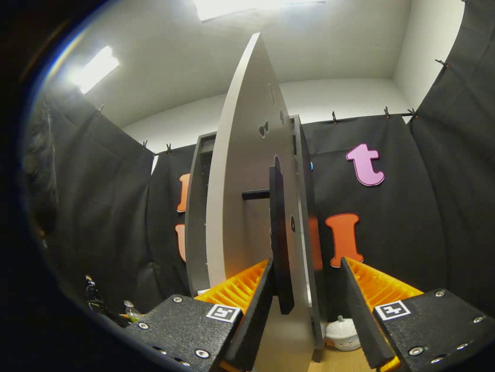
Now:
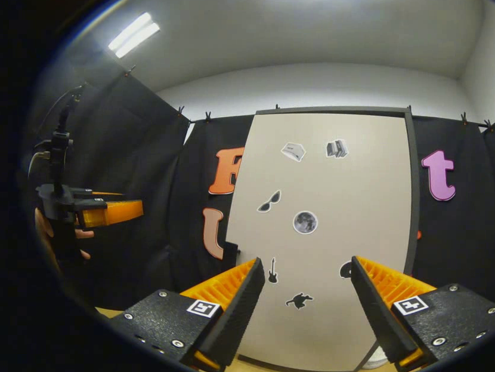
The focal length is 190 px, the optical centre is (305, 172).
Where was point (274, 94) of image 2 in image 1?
hidden
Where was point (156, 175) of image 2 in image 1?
[127, 201]
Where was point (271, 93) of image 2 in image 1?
hidden
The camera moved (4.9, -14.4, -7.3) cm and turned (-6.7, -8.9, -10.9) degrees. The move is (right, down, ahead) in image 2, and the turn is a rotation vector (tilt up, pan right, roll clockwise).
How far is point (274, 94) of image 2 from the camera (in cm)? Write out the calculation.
Match in image 1: hidden, so can't triangulate
Depth by eye: about 203.4 cm
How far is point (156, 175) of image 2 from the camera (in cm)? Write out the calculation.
Match in image 1: (127, 201)
Lens distortion: too large to triangulate
Depth by eye: about 119.3 cm
